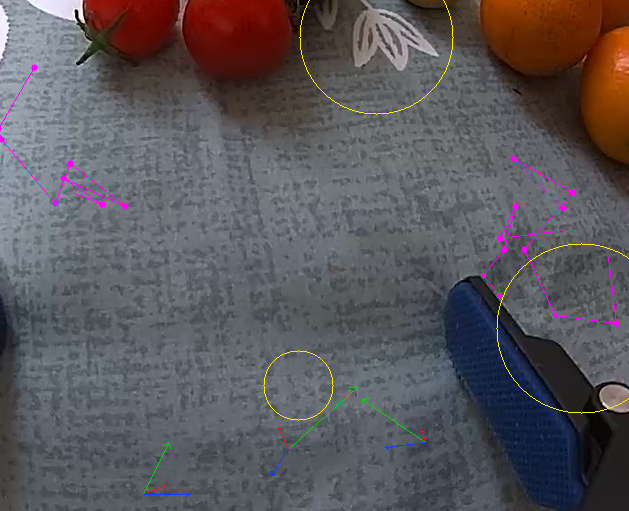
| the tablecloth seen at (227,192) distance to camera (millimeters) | 125 |
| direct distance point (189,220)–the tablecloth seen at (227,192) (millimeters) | 11 |
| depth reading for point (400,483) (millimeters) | 105 |
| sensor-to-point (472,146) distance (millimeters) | 141 |
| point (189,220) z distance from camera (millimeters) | 120 |
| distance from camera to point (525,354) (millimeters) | 90 |
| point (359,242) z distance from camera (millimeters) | 124 |
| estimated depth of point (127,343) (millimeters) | 107 |
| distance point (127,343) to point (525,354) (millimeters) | 76 |
